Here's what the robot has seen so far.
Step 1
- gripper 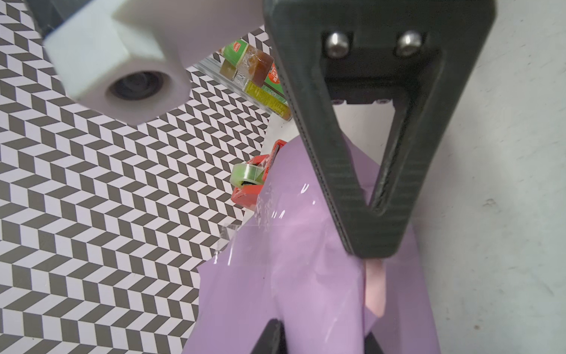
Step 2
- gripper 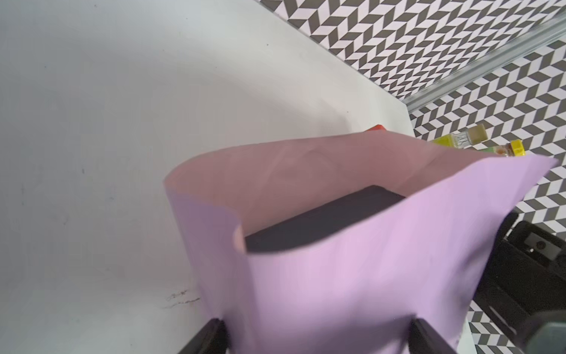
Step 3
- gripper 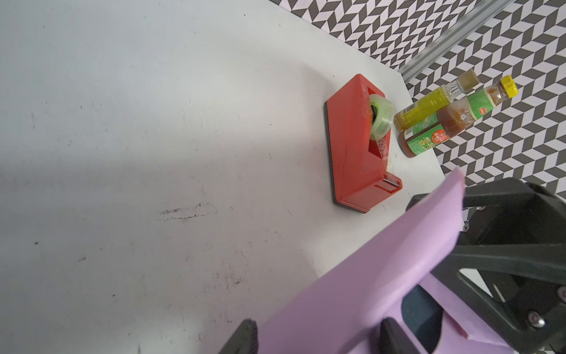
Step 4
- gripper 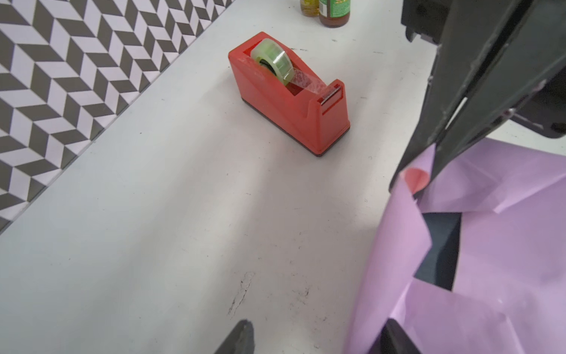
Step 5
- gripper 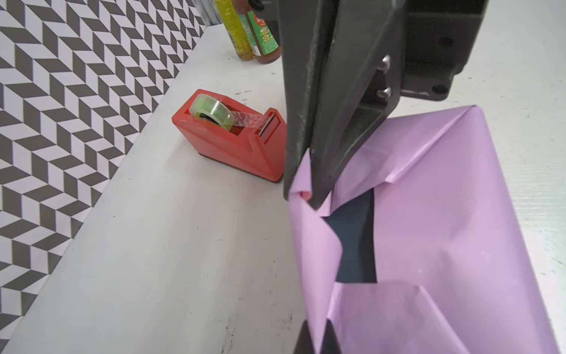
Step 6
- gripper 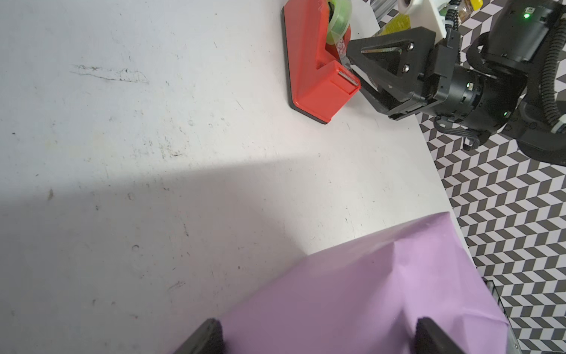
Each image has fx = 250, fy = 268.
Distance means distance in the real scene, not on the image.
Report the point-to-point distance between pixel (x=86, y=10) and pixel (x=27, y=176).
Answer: 4.8 inches.
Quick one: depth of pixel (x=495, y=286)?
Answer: 23.1 inches.
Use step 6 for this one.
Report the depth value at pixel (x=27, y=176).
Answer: 5.8 inches.
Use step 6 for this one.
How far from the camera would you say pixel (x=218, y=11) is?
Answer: 11.3 inches.
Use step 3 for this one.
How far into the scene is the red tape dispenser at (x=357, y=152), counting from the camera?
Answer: 11.4 inches.
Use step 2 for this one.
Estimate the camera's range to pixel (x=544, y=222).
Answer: 20.0 inches.
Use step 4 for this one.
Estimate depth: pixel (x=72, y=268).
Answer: 11.3 inches.
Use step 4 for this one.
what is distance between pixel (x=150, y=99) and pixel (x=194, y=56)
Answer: 4.2 inches.
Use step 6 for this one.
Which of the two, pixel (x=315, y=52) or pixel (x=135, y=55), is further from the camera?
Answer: Pixel (x=315, y=52).
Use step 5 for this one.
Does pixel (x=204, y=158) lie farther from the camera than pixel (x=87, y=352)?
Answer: Yep.
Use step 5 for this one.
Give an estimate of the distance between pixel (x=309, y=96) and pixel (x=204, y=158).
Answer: 12.5 inches.
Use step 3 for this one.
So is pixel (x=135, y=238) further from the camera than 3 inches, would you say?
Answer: Yep.
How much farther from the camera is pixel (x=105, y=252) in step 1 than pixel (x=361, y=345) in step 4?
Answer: 14.9 inches.
